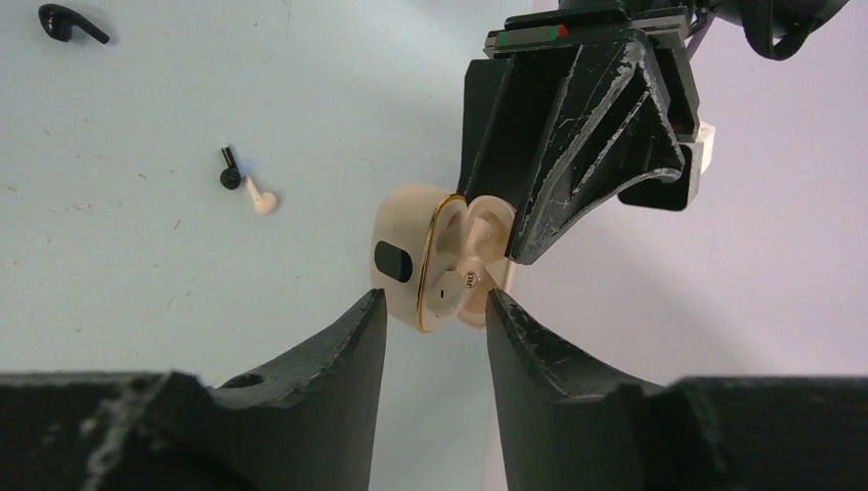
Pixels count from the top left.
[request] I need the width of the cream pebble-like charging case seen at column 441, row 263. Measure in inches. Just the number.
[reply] 2.0
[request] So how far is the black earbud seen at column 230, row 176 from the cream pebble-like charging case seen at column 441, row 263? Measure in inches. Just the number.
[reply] 9.1
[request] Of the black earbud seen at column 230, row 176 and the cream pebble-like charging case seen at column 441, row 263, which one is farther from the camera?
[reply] black earbud
